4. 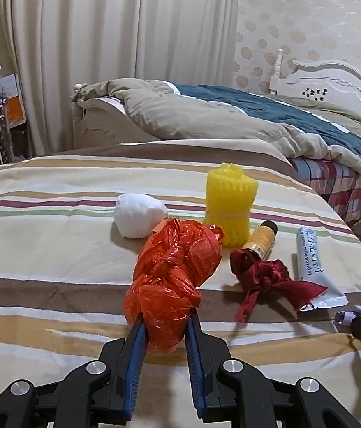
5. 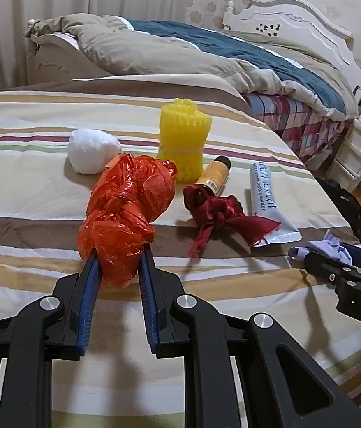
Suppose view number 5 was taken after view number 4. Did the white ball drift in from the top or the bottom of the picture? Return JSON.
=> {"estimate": "the bottom"}
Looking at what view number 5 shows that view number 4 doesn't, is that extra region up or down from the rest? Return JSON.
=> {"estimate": "down"}
